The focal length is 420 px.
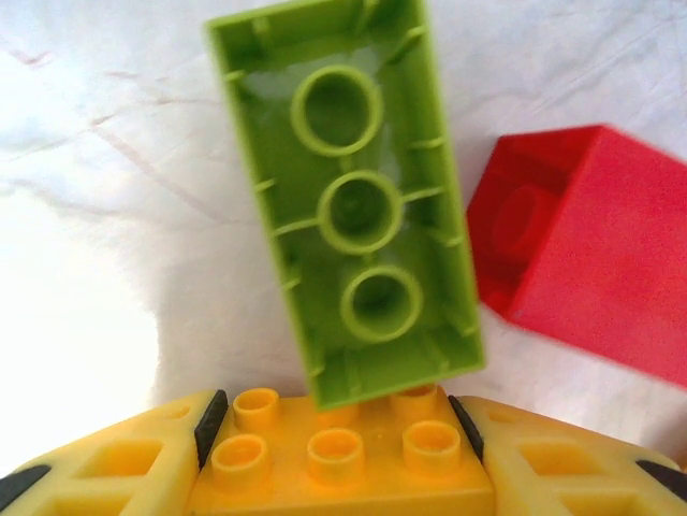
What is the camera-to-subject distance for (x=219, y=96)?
82mm

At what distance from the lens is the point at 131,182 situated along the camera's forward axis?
0.084 meters

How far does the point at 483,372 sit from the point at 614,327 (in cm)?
3.9

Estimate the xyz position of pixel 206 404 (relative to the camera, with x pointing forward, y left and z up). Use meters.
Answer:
(0.083, 0.026, -0.029)

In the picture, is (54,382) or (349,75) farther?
(54,382)

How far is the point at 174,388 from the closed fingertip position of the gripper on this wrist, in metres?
0.038

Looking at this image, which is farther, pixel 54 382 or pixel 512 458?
pixel 54 382

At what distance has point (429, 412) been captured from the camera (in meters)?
0.080

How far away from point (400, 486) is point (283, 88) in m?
0.069

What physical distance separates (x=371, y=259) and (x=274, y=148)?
0.087ft

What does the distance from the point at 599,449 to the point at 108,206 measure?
0.321ft

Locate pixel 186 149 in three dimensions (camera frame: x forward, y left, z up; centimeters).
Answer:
(8.3, 3.0, 2.2)

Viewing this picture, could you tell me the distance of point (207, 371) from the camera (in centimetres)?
9.4

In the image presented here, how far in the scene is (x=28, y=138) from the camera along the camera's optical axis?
0.080m

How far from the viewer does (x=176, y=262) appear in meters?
0.088

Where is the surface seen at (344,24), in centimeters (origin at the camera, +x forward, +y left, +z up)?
(7.1, -0.1, 4.0)

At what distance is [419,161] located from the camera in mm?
76

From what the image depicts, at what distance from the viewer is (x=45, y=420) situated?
94 millimetres

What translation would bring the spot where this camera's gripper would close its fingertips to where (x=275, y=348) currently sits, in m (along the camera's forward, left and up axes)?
(0.002, 0.015, 0.015)

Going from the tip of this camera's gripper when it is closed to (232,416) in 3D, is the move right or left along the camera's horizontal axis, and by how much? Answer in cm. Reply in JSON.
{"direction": "left", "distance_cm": 2.2}

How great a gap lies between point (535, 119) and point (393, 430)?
6.9 cm

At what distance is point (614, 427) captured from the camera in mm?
107
